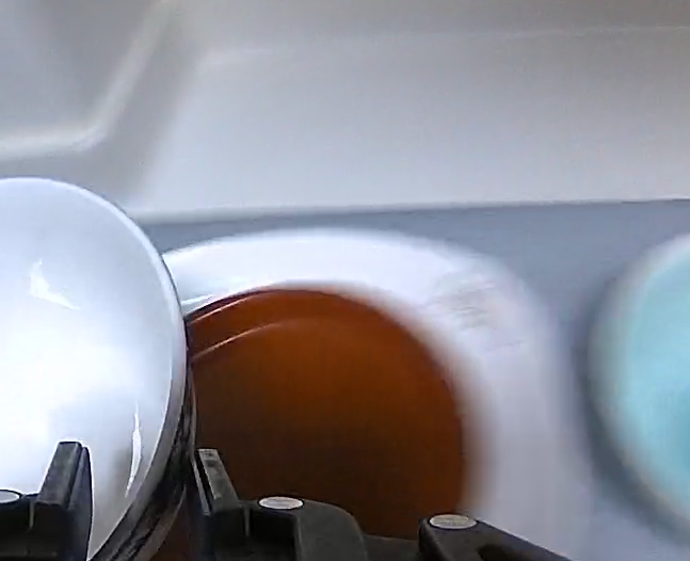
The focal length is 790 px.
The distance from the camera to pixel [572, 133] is 39.4 cm.
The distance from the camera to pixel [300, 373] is 30.9 cm.
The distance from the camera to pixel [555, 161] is 38.3 cm.
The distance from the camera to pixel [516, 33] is 45.1 cm.
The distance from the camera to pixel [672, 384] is 27.9 cm.
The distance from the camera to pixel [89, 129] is 38.6 cm.
